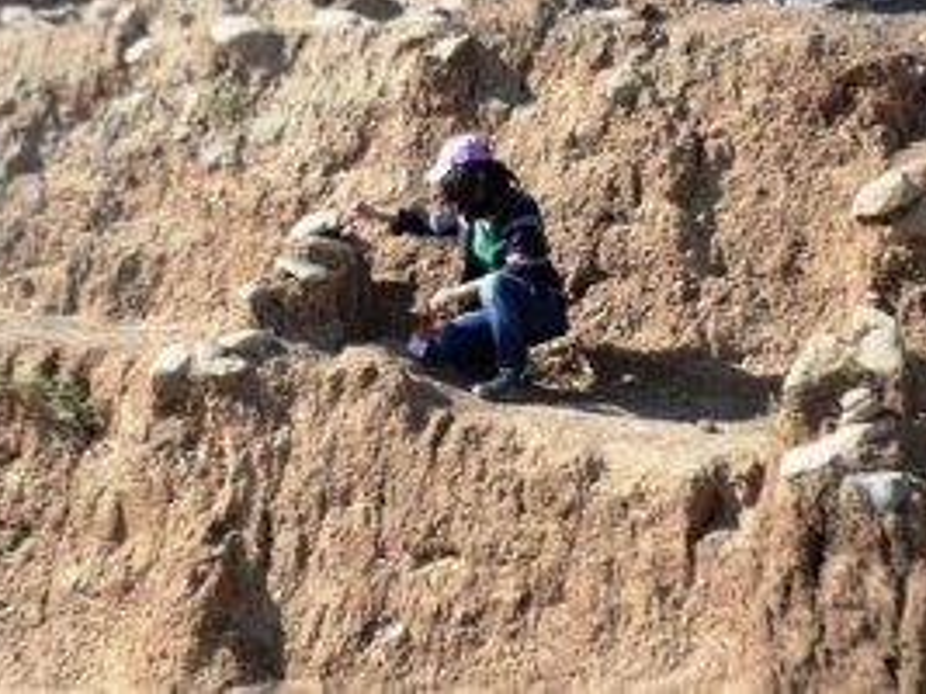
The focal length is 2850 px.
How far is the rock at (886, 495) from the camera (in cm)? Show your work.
Opposite edges: (845, 488), (919, 483)
True size ≈ 19.4 cm
Apparent size = √((919 - 845)² + (488 - 483)²) = 74 px
Depth = focal length × true size / apparent size = 2850 × 19.4 / 74 = 747.2 cm
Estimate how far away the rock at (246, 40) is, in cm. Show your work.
Opposite edges: (210, 25), (283, 54)
True size ≈ 28.0 cm
Apparent size = √((283 - 210)² + (54 - 25)²) = 79 px
Depth = focal length × true size / apparent size = 2850 × 28.0 / 79 = 1010.1 cm
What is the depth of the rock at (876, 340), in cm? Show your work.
Opposite edges: (878, 309), (878, 374)
True size ≈ 17.9 cm
Apparent size = 374 - 309 = 65 px
Depth = focal length × true size / apparent size = 2850 × 17.9 / 65 = 784.8 cm
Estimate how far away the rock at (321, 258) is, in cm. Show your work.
Opposite edges: (272, 264), (360, 256)
True size ≈ 27.6 cm
Apparent size = √((360 - 272)² + (264 - 256)²) = 88 px
Depth = focal length × true size / apparent size = 2850 × 27.6 / 88 = 893.9 cm
